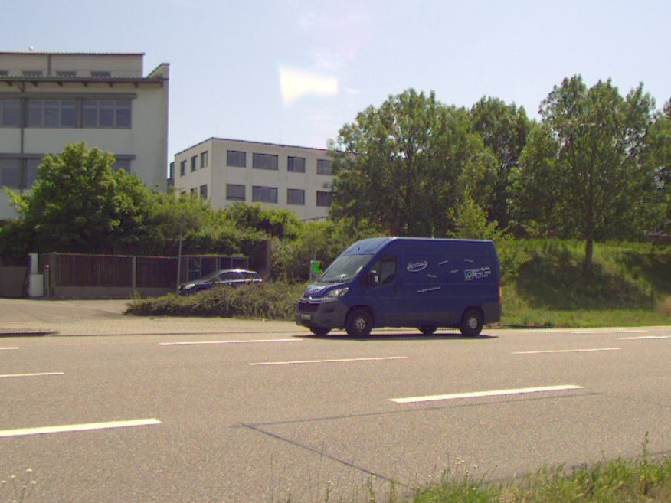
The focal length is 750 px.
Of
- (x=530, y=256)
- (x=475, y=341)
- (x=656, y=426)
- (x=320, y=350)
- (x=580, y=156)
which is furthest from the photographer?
(x=530, y=256)

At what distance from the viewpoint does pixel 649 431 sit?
23.3 feet

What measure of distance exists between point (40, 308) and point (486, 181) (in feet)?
90.2

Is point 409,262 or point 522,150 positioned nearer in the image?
point 409,262

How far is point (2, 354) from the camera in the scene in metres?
11.4

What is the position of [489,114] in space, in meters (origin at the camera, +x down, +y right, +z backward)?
(-8.47, 9.83, -49.54)

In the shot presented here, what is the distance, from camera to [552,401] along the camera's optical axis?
8661mm

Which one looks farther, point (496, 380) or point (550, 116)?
point (550, 116)

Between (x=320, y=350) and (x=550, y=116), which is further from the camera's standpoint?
(x=550, y=116)

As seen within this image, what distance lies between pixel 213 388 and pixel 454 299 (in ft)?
38.1

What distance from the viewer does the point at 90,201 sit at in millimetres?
39269

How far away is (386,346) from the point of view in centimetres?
1414

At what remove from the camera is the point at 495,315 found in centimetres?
2019

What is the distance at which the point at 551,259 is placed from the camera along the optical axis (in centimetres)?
4078

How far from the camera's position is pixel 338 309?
18622 mm

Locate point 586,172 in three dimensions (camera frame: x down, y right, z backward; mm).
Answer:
(-4002, 13185, -40985)

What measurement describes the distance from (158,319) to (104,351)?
8465 millimetres

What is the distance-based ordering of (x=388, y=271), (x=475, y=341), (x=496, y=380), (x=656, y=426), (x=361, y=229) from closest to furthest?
(x=656, y=426), (x=496, y=380), (x=475, y=341), (x=388, y=271), (x=361, y=229)

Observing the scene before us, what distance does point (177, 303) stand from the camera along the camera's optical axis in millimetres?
24350

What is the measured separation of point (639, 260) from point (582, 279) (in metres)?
8.03

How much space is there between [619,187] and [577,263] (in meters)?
4.31

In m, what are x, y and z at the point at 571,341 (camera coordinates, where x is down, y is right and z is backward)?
(1.87, 5.08, -16.60)

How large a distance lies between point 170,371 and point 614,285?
33.5 metres
